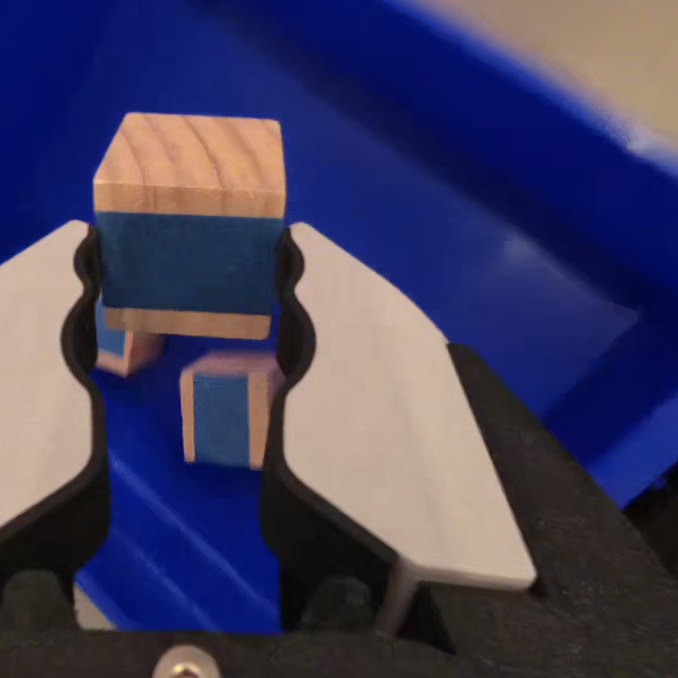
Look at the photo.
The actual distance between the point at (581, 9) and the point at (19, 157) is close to 25.2 centimeters.
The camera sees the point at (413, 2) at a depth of 15.2 centimeters.
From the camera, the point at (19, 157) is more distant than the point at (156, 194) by 15.4 centimeters.
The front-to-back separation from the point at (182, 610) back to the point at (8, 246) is 6.3 centimeters.
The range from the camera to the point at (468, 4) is 24.2 centimeters.
